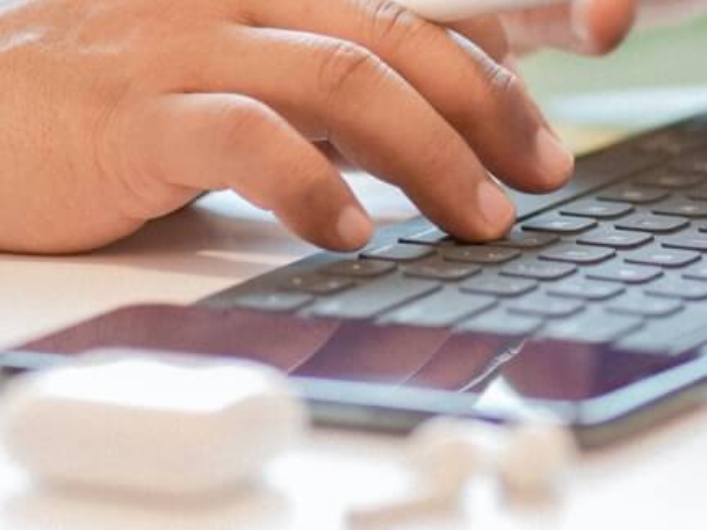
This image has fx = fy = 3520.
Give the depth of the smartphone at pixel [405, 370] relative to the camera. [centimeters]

69.6

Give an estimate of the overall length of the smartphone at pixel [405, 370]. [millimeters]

139

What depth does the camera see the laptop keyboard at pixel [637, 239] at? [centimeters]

79.9

